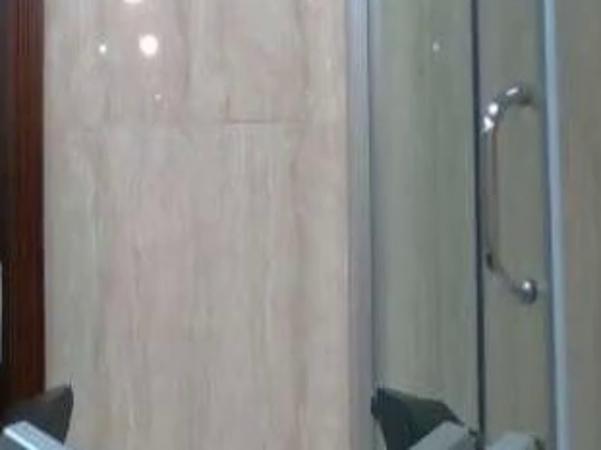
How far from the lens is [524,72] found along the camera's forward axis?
2.194 feet

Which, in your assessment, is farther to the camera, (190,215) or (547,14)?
(190,215)

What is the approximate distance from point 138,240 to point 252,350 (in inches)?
9.01

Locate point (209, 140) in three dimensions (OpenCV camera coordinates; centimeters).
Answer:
(-15.1, -10.5, 102.4)

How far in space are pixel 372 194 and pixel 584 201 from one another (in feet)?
1.238

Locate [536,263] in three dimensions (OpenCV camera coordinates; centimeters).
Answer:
(22.0, 2.7, 64.7)

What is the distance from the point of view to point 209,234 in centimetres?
102.0

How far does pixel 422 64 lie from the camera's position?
3.459ft

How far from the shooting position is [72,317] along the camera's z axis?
3.190 feet

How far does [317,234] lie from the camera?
105.6 cm

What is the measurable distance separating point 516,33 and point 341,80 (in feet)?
1.396

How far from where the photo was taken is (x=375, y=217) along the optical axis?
103.7 centimetres

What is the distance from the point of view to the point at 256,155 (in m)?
1.039

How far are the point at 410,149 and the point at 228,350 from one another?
0.381 metres

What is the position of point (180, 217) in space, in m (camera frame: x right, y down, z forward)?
(-0.197, -0.010, 1.011)

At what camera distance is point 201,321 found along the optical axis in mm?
1014

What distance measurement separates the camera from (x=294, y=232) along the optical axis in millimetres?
1049

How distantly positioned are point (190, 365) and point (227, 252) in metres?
0.151

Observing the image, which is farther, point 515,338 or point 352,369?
point 352,369

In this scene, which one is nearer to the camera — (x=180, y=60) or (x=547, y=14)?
(x=547, y=14)

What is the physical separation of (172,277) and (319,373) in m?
0.267
